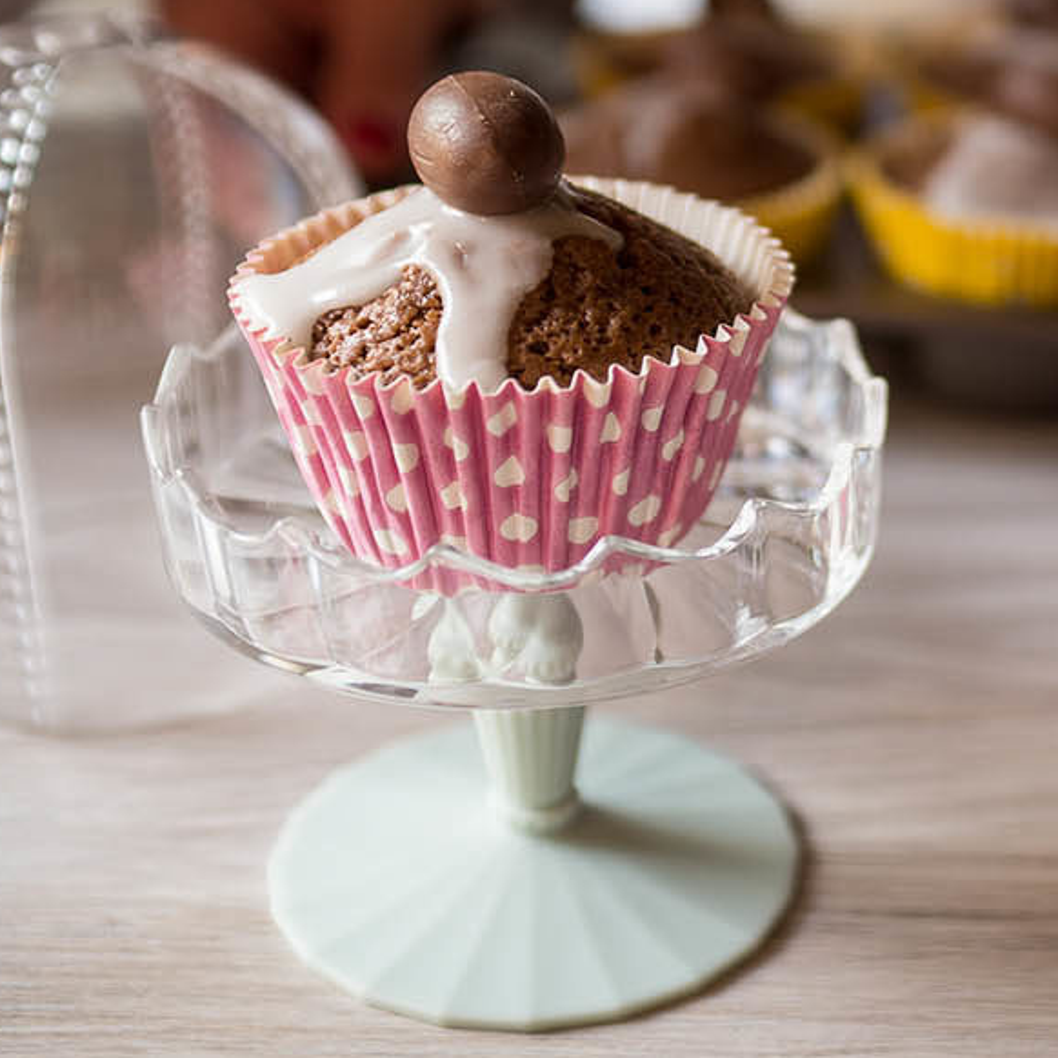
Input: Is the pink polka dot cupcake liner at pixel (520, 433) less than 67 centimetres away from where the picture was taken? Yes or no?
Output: yes
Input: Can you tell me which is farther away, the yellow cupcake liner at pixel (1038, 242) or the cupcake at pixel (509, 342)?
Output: the yellow cupcake liner
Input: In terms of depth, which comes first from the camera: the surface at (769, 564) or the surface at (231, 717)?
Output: the surface at (769, 564)
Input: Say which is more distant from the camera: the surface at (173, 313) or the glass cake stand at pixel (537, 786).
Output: the surface at (173, 313)
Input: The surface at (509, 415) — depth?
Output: 37 centimetres
